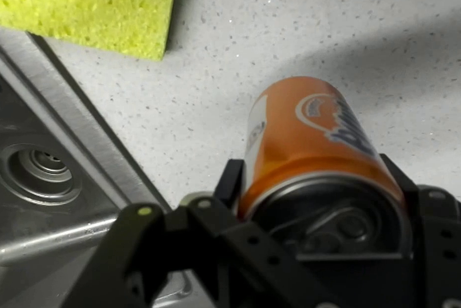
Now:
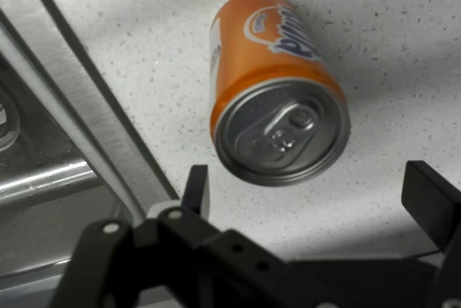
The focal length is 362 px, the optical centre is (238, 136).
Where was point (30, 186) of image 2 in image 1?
[89, 232]
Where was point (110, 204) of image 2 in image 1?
hidden
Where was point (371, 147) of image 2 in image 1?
hidden
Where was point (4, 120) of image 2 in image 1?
[69, 178]
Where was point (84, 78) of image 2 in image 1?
[140, 184]
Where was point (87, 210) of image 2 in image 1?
hidden
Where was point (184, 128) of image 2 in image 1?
hidden
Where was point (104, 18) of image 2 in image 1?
[155, 150]
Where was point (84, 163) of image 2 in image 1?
hidden
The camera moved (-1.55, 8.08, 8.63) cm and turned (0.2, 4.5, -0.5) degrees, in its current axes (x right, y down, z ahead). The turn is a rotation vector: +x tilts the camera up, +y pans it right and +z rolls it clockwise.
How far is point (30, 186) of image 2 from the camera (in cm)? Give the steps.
Same point in image 1: (89, 232)
Lens distortion: small
Without the rotation = (89, 232) rotated by (-0.2, -4.5, 0.5) degrees = (54, 235)
Parallax in y = 235 − 186 = 49 px
Pixels from centre = 235 − 136 = 99 px
Depth = (focal length × move down − pixels from centre × move ahead) ÷ parallax = (362 × 8.08 − 99 × 8.63) ÷ 49 = (2924.96 − 854.37) ÷ 49 = 2070.59 ÷ 49 = 42.3 cm
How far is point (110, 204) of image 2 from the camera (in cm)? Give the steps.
Same point in image 1: hidden, so can't triangulate
Depth ≈ 40.4 cm
